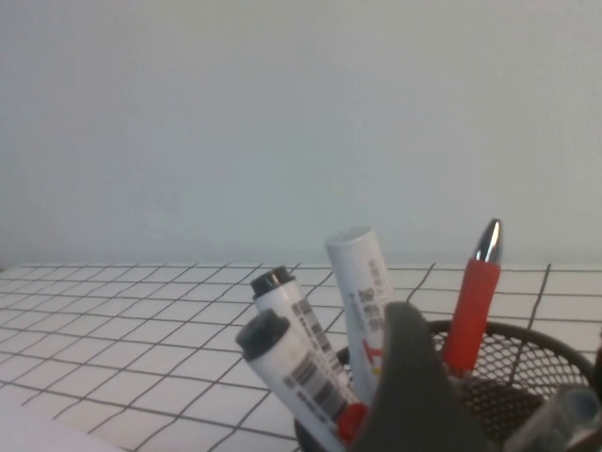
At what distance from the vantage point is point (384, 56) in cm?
48.3

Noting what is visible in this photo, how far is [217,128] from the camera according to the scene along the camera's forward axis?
0.589 meters

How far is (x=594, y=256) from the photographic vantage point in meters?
0.468

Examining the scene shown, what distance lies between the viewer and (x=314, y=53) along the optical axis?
509mm

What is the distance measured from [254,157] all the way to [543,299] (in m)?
0.301

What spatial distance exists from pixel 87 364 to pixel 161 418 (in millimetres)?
132

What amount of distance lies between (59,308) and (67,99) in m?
0.243

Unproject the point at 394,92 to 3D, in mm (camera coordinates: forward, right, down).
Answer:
(490, 87, -120)

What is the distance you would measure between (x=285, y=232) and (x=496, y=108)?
0.797 ft

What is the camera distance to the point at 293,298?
175 millimetres

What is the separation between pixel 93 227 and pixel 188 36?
0.978ft

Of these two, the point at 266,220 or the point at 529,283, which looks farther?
the point at 266,220

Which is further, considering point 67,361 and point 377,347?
point 67,361

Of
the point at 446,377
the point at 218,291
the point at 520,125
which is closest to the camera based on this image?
the point at 446,377

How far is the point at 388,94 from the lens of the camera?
1.620ft

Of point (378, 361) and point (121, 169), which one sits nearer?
point (378, 361)

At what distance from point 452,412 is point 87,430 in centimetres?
36.1

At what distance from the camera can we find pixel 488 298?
0.636ft

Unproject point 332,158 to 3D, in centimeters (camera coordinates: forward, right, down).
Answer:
(54.2, 3.7, -7.1)

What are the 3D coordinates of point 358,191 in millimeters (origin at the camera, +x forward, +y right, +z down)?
(543, 63, -39)

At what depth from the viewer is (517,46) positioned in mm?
434

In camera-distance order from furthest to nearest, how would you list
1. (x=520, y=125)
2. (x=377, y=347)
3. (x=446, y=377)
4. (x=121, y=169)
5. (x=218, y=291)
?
(x=121, y=169) → (x=218, y=291) → (x=520, y=125) → (x=377, y=347) → (x=446, y=377)

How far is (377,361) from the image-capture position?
0.163 m
